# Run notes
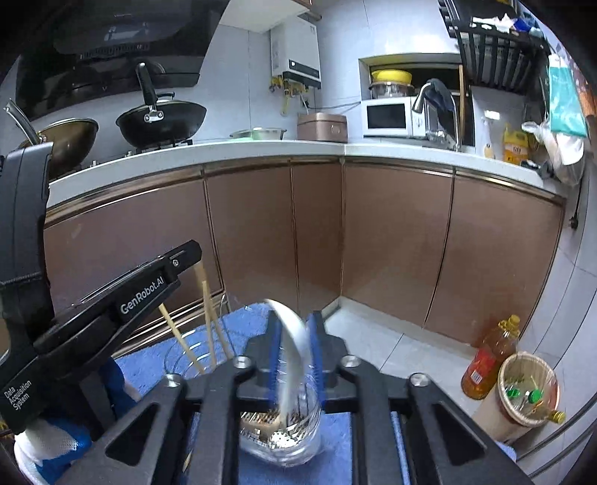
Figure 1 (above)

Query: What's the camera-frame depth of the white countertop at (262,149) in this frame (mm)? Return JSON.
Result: {"estimate_mm": 562}
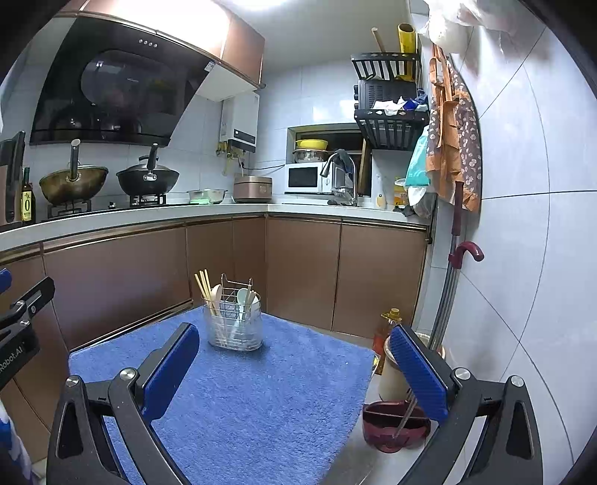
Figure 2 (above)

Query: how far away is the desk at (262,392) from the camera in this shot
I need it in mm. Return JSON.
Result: {"estimate_mm": 393}
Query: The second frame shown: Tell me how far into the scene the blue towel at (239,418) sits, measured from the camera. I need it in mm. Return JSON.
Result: {"estimate_mm": 321}
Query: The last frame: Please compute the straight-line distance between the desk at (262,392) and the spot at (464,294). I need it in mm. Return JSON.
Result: {"estimate_mm": 792}
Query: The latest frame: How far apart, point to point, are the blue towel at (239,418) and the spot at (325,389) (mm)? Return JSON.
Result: {"estimate_mm": 179}
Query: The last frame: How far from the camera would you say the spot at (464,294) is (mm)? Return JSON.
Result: {"estimate_mm": 705}
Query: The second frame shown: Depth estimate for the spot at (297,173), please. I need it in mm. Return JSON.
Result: {"estimate_mm": 1736}
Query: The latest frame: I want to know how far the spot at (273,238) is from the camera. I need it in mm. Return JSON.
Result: {"estimate_mm": 1346}
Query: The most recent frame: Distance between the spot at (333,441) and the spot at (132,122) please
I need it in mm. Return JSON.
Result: {"estimate_mm": 1434}
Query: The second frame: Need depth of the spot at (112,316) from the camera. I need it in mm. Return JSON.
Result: {"estimate_mm": 548}
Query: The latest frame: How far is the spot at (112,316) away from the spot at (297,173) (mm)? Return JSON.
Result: {"estimate_mm": 1592}
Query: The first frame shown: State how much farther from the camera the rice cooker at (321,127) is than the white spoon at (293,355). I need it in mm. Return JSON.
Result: {"estimate_mm": 976}
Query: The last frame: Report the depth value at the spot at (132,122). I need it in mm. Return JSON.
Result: {"estimate_mm": 794}
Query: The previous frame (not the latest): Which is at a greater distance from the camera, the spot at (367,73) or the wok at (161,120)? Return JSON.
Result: {"estimate": "spot at (367,73)"}
